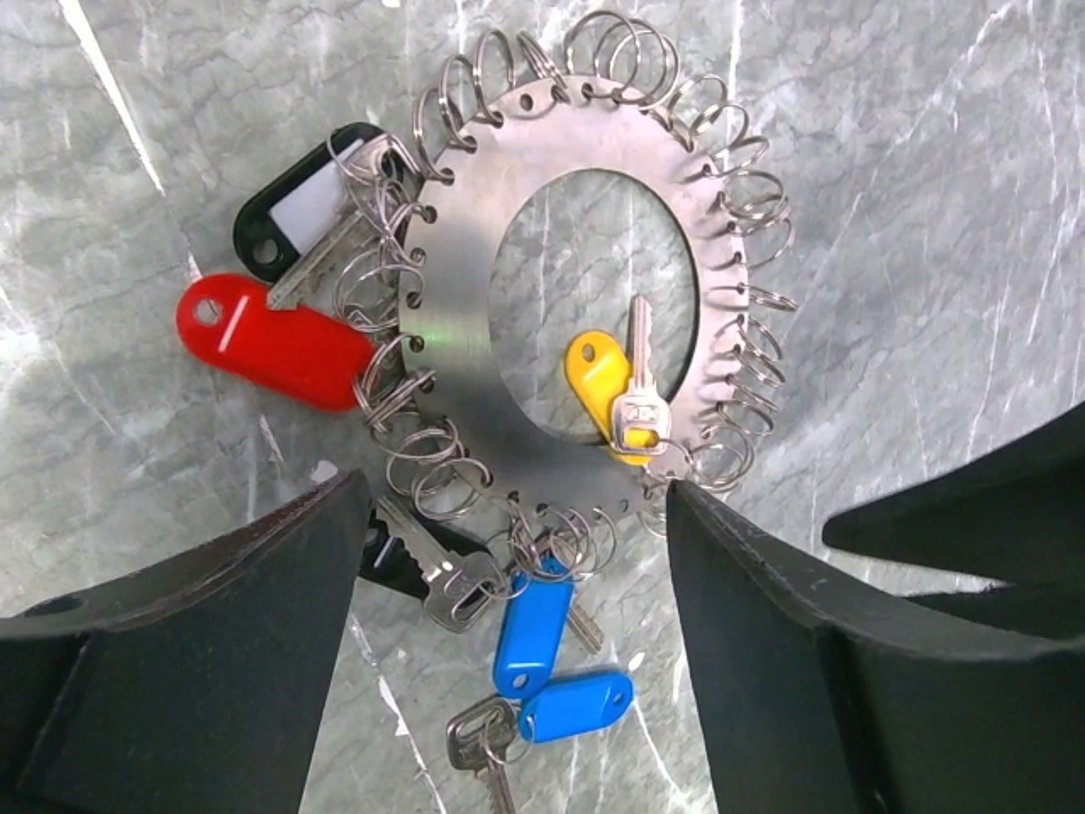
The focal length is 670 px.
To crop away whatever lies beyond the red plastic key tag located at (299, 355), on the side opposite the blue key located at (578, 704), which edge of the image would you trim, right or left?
left
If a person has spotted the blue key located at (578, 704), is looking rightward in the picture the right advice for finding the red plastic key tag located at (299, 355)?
no
